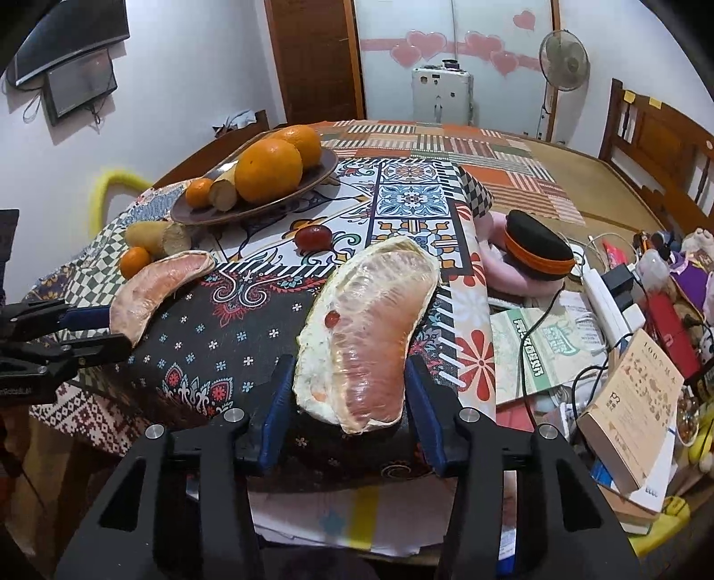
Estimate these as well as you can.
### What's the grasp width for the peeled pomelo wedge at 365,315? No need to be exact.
Roughly 5 cm

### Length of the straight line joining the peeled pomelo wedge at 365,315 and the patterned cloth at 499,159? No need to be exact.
Roughly 93 cm

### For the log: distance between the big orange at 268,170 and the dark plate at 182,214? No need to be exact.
Roughly 12 cm

